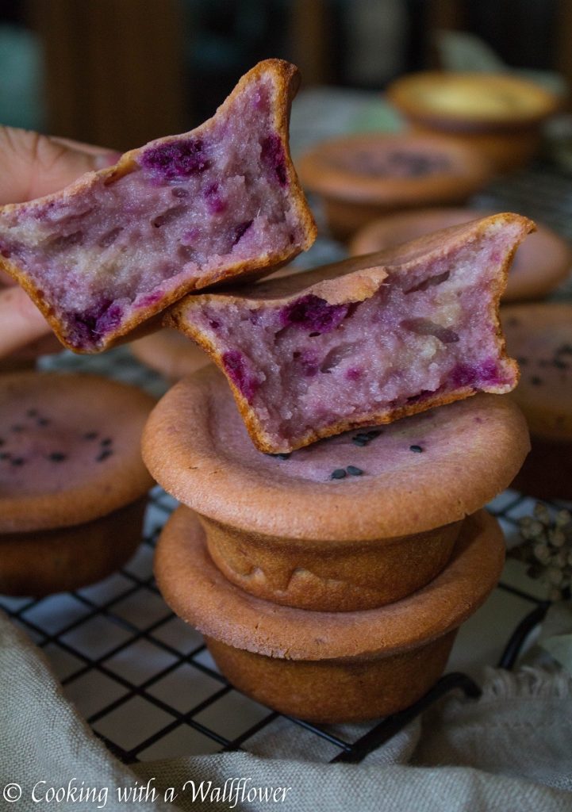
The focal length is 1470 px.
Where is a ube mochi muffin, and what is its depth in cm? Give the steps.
Position in the image: (332, 496)
Opposite edges: (156, 479), (494, 496)
Apparent size = sqrt((494 - 156)**2 + (496 - 479)**2) = 338 px
Physical size ~ 7.3 cm
Distance from the camera = focal length * physical size / apparent size = 1470 * 7.3 / 338 = 31.7 cm
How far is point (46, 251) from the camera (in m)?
0.314
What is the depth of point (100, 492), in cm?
37.1
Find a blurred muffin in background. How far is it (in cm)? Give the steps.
Position in the image: (389, 176)
Opposite edges: (303, 182), (490, 166)
Apparent size = sqrt((490 - 303)**2 + (182 - 166)**2) = 188 px
Physical size ~ 7.5 cm
Distance from the camera = focal length * physical size / apparent size = 1470 * 7.5 / 188 = 58.6 cm
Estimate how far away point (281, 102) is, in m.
0.307
